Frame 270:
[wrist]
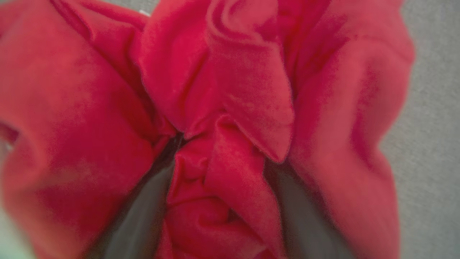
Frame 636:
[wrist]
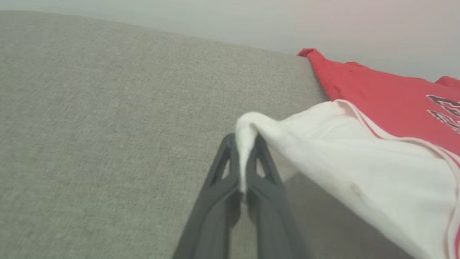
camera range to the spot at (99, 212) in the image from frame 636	0.177 m
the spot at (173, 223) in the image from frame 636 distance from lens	0.177 m
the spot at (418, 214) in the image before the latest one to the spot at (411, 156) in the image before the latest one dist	0.040 m
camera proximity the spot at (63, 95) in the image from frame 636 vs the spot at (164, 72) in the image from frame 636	The spot at (63, 95) in the image from frame 636
